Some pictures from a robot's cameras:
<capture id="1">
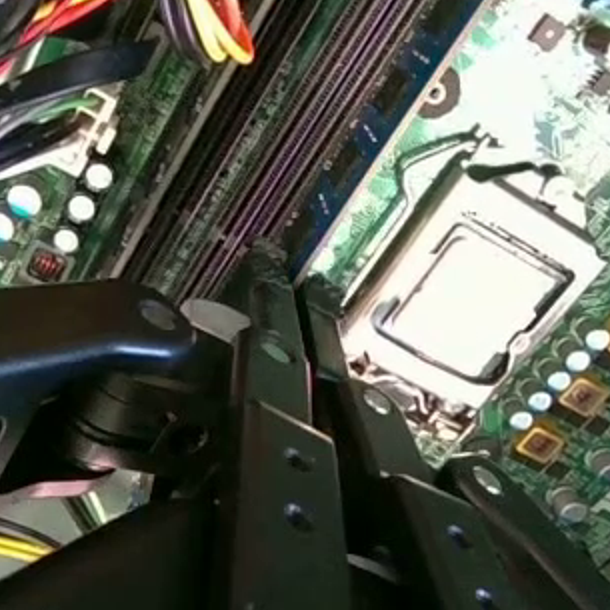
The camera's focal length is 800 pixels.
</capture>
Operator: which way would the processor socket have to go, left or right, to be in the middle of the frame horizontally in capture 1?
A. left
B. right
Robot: A. left
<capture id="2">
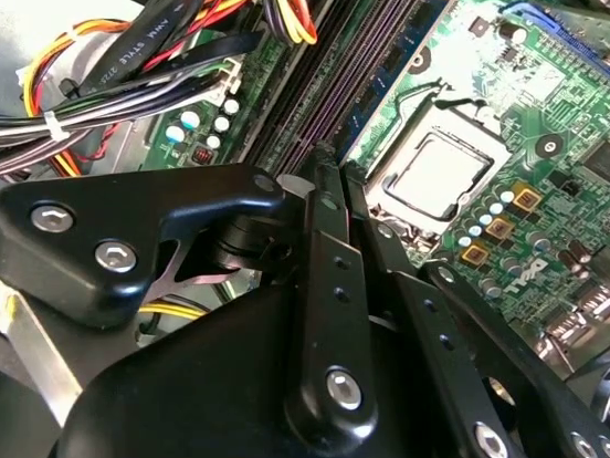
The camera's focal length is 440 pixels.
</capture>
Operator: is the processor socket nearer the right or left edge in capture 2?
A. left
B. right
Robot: B. right
